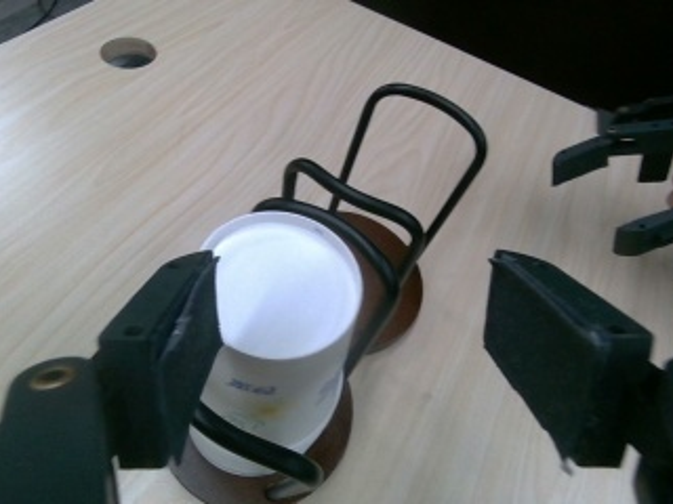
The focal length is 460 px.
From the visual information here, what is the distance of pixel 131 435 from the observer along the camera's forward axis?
69mm

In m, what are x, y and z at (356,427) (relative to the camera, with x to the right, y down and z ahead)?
(0.011, 0.100, 0.262)

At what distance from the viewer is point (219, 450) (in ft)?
0.628

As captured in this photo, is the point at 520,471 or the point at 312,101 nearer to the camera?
the point at 520,471

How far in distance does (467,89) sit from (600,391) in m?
0.460

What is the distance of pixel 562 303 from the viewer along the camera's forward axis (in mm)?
79

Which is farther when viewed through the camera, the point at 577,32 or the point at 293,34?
the point at 577,32

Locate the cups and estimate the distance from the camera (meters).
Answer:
(284, 316), 0.144 meters

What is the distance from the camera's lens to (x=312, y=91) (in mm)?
426

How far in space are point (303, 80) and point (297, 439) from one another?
13.64 inches

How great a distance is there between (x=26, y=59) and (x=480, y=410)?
450 millimetres

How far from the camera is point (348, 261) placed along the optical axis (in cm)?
15.9

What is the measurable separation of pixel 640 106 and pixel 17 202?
16.60 inches

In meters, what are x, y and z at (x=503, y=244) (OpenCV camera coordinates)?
(0.130, -0.006, 0.365)

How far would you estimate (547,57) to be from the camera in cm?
58.6

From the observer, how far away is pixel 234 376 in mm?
143

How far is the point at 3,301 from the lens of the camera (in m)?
0.257

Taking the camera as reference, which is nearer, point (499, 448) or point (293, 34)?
point (499, 448)
